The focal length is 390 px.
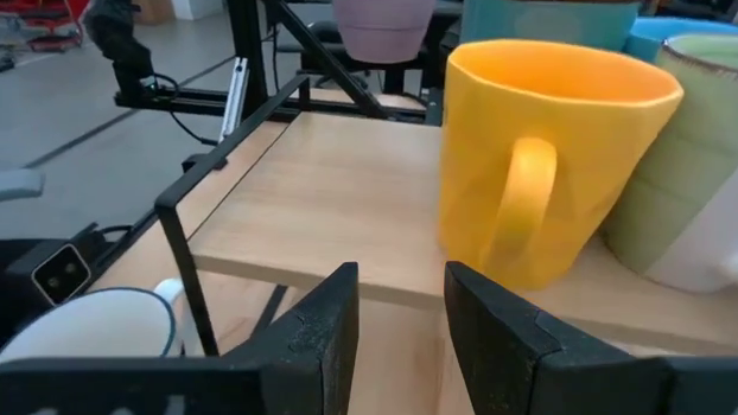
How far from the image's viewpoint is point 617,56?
170 mm

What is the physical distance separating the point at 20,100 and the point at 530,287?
3.822 m

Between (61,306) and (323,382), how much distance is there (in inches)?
8.88

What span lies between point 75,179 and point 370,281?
239.4 cm

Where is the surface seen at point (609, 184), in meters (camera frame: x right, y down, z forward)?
(0.091, -0.009, 0.144)

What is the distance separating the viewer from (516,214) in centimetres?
12.0

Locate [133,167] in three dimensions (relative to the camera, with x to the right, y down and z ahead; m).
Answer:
(-1.313, -0.221, 2.123)

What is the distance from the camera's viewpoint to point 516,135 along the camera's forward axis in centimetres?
13.6

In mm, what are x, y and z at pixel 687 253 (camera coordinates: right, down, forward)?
(143, 20, 170)

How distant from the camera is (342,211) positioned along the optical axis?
23.3 centimetres

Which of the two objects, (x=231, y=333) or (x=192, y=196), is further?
(x=231, y=333)

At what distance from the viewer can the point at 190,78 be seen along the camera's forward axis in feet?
9.829

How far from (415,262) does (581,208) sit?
8.3 centimetres

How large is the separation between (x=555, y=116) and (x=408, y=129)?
0.688 ft

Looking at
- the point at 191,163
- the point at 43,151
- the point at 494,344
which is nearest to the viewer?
the point at 494,344

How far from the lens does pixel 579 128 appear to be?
0.416 ft

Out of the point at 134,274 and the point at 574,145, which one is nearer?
the point at 574,145

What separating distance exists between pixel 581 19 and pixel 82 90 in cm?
378.5

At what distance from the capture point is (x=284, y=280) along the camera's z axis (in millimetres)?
197

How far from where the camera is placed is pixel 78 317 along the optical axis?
21.5 cm

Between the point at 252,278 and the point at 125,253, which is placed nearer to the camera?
the point at 252,278

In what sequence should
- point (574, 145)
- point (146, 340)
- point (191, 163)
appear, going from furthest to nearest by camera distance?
1. point (191, 163)
2. point (146, 340)
3. point (574, 145)

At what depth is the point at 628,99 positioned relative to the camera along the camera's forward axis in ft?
0.528
